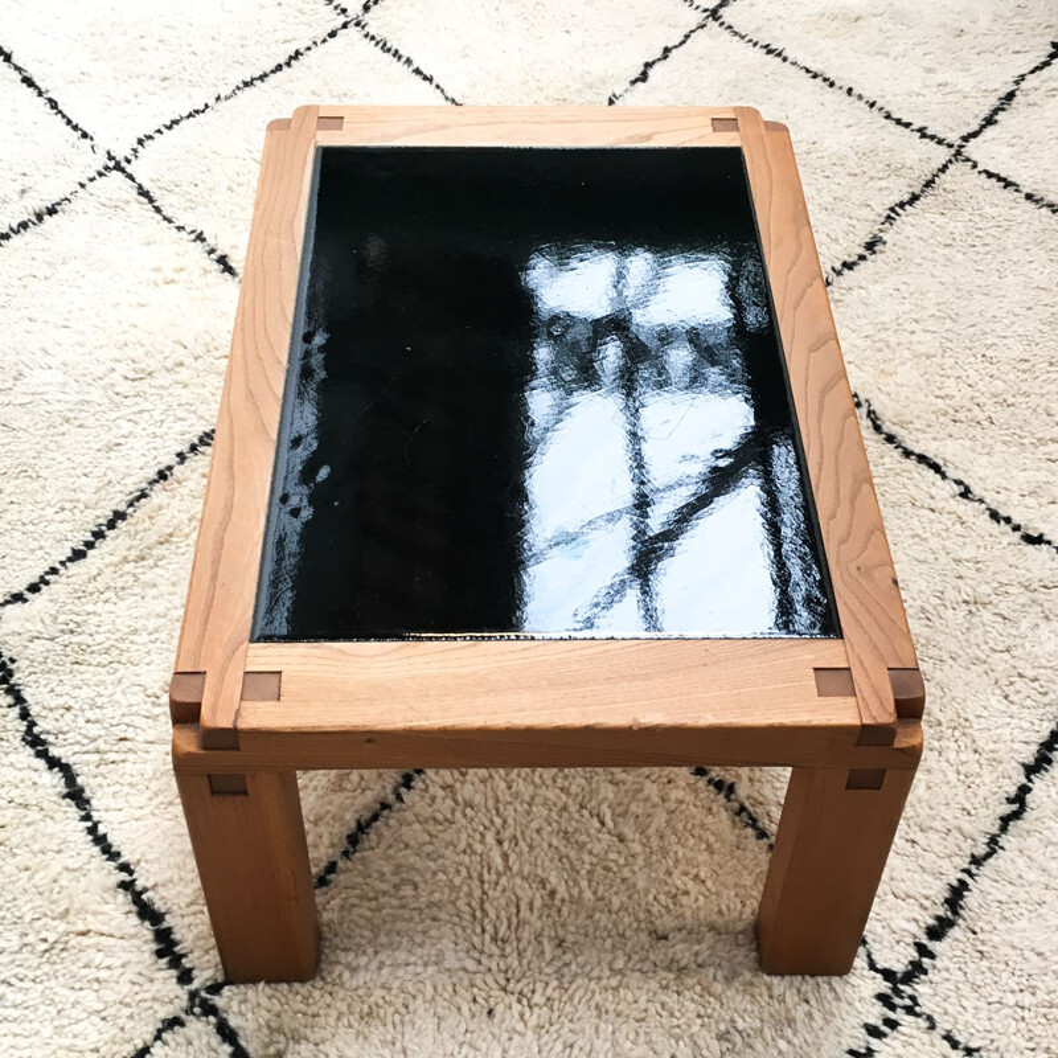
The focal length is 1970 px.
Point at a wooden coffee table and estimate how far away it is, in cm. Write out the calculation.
Position in the image: (541, 497)
Endpoints: (468, 107), (766, 967)
Size in the image = sqrt((766 - 468)^2 + (967 - 107)^2) = 910 px
Real size ≈ 86.7 cm
Distance from the camera = focal length * real size / size in the image = 1970 * 86.7 / 910 = 187.7 cm
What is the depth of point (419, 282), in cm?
206.9
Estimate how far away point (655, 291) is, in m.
2.072
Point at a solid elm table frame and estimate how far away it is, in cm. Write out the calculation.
Position in the image: (541, 681)
Endpoints: (197, 569), (911, 655)
Size in the image = sqrt((911 - 197)^2 + (655 - 569)^2) = 719 px
Real size ≈ 64.7 cm
Distance from the camera = focal length * real size / size in the image = 1970 * 64.7 / 719 = 177.3 cm
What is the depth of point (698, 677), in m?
1.738
